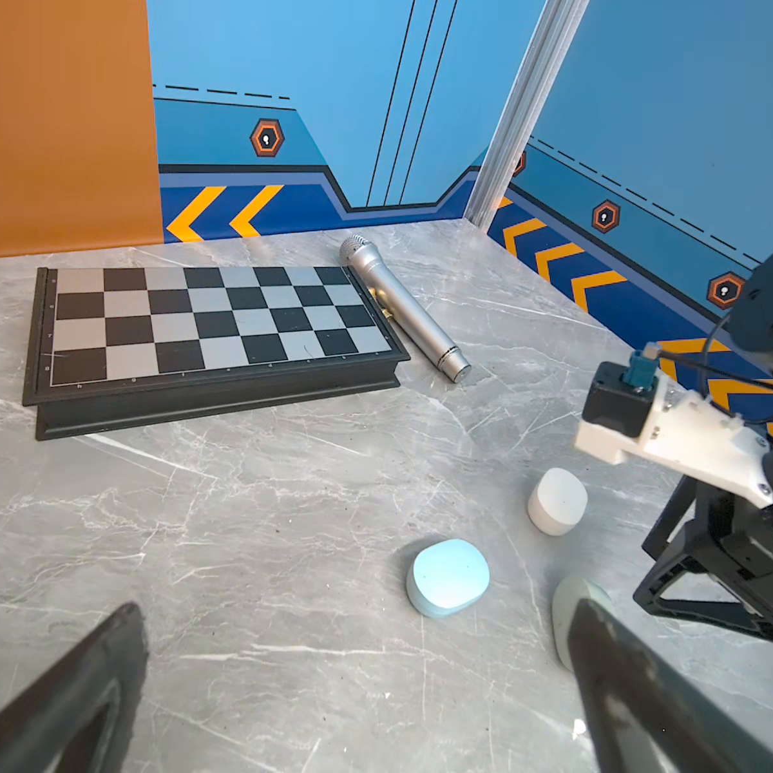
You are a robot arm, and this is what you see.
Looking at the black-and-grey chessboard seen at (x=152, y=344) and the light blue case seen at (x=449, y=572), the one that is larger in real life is the black-and-grey chessboard.
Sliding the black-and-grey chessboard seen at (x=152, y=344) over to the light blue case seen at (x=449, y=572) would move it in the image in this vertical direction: down.
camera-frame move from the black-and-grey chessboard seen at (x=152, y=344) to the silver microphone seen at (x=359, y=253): 17.2 cm to the right, 12.2 cm up and 18.5 cm forward
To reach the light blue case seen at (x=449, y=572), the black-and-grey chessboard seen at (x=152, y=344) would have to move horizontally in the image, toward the right.
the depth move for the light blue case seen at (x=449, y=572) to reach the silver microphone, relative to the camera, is farther
